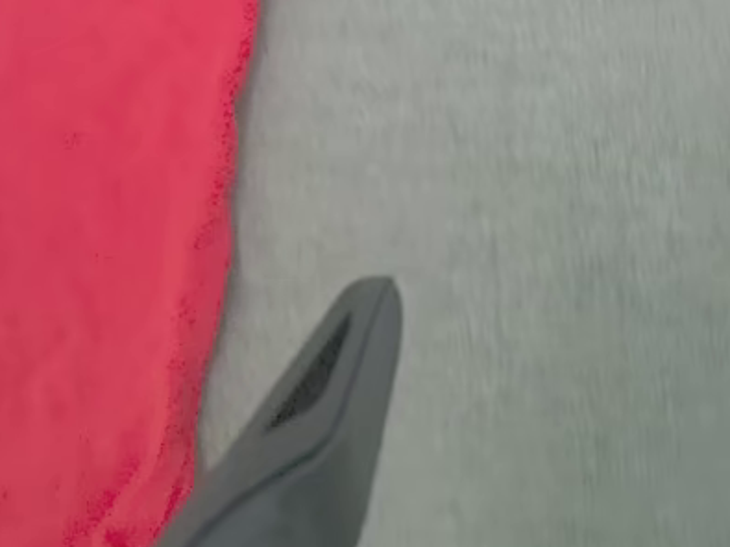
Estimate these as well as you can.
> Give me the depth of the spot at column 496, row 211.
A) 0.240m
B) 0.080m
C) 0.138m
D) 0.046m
A)
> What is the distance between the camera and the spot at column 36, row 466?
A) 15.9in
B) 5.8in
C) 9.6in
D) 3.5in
C)
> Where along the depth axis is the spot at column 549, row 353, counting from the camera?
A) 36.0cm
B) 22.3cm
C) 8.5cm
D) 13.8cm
B)
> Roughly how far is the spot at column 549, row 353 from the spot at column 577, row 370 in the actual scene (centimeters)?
0.8cm
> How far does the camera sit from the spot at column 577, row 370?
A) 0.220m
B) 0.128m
A)
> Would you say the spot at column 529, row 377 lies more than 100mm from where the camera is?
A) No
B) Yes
B)
